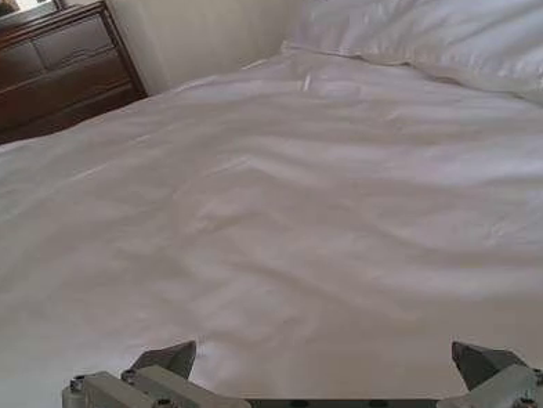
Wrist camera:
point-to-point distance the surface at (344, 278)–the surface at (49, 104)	268.7cm
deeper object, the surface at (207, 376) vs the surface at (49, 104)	the surface at (49, 104)
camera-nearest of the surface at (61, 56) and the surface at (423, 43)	the surface at (423, 43)
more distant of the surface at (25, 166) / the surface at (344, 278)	the surface at (25, 166)
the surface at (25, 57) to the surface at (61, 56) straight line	16.4cm
